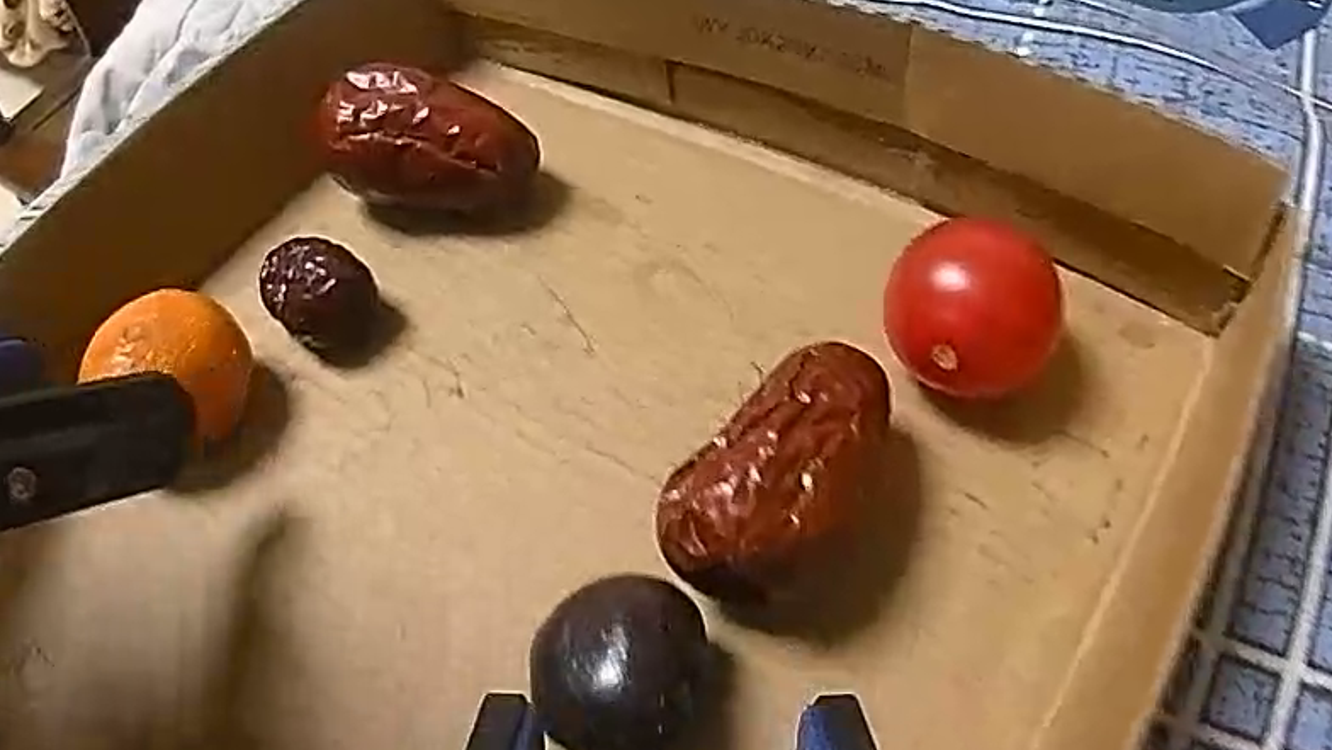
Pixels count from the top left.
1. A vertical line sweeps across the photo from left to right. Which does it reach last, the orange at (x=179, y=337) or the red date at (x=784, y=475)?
the red date
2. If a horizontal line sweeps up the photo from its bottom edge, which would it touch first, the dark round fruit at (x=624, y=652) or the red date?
the dark round fruit
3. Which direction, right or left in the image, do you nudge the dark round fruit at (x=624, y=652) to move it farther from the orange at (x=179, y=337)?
right
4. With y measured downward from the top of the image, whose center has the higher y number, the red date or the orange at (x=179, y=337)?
the red date
